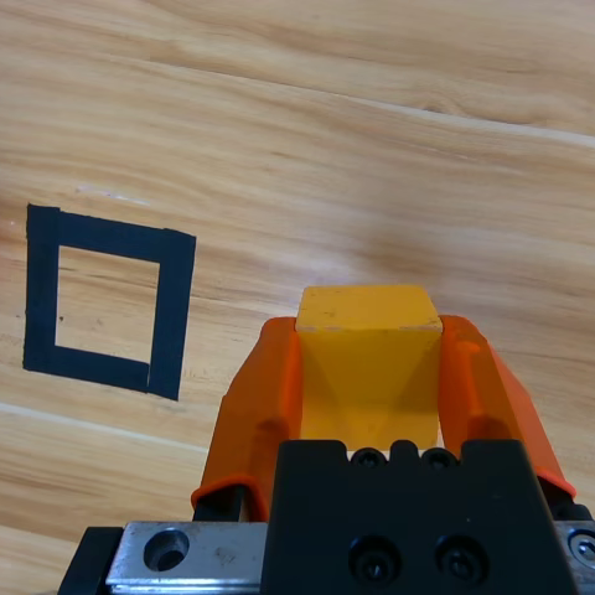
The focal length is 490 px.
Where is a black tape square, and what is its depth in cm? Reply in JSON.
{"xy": [52, 228], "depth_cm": 28.2}
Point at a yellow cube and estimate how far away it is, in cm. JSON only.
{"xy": [368, 337], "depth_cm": 13.5}
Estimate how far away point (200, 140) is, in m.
0.264
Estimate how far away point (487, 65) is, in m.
0.243
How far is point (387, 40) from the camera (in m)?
0.245
